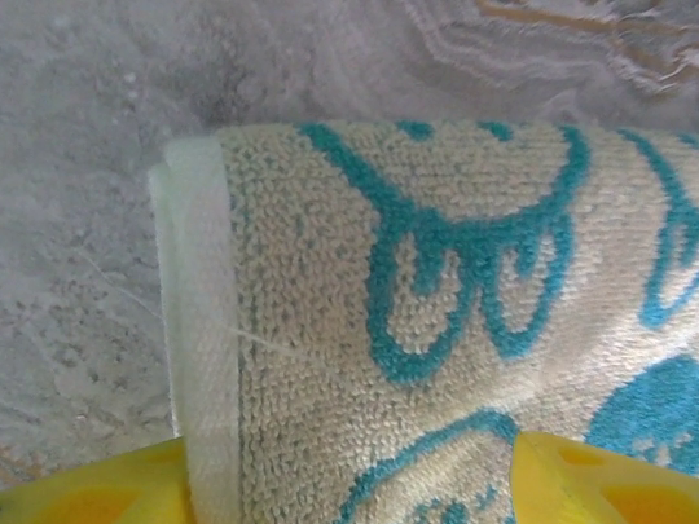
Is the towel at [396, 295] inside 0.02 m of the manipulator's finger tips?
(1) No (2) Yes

(1)

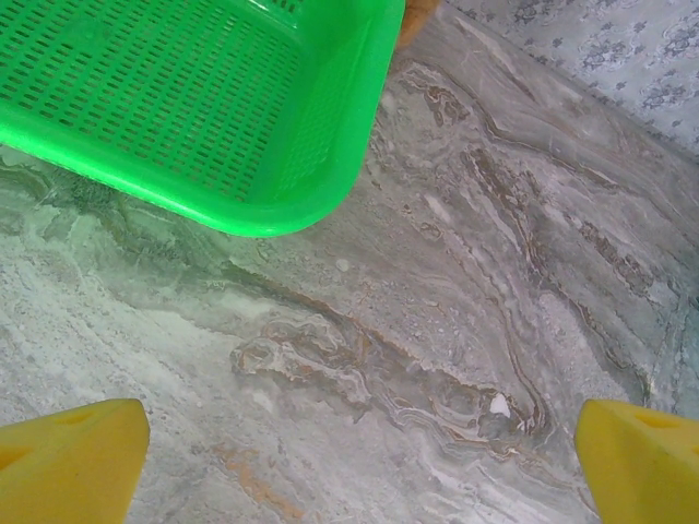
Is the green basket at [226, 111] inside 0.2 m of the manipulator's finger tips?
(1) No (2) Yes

(1)

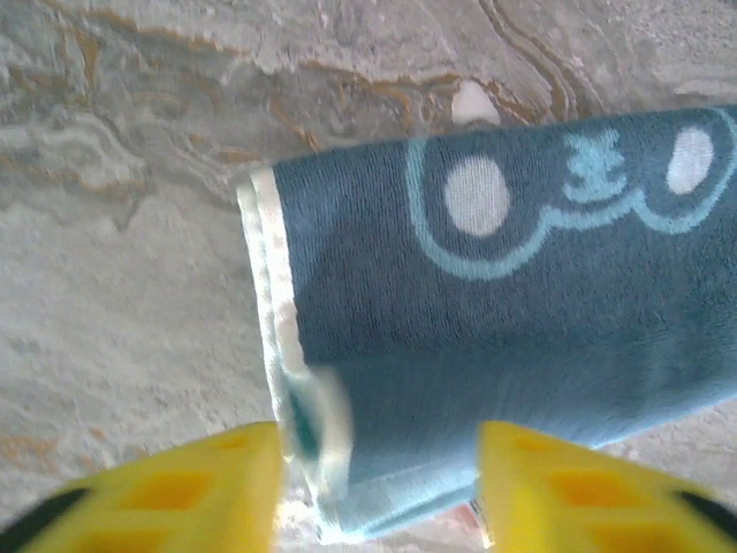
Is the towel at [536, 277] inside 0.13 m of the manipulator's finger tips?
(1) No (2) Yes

(2)

